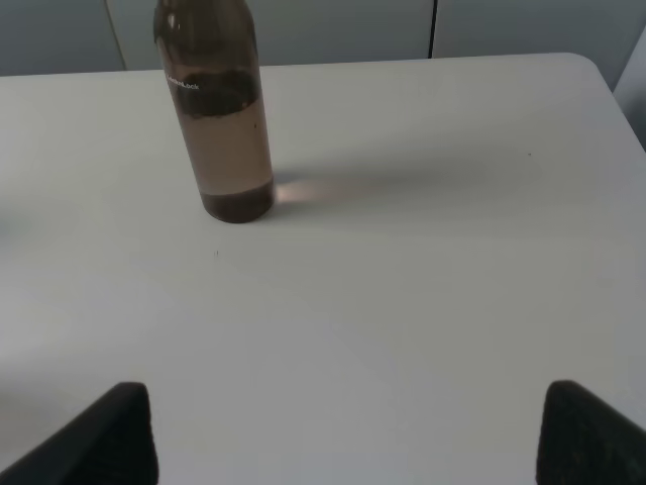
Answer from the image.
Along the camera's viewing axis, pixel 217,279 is 46.3 cm out.
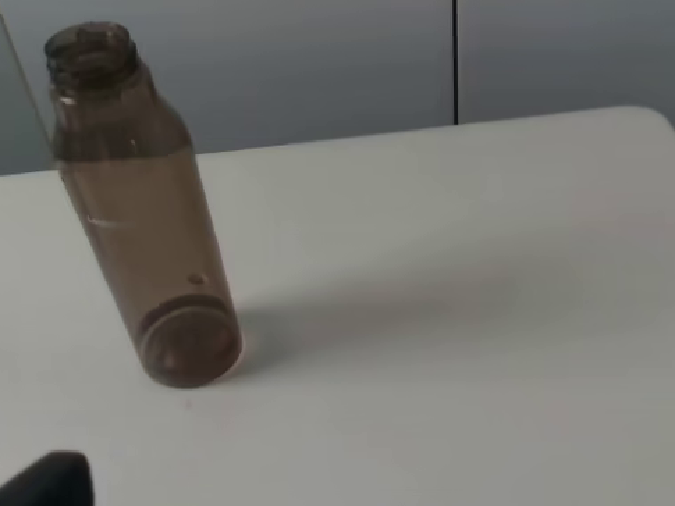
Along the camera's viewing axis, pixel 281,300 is 56.4 cm out.
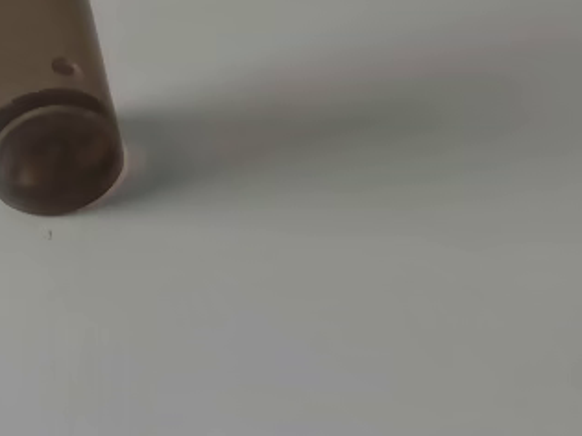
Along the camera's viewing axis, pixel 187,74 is 55.8 cm out.
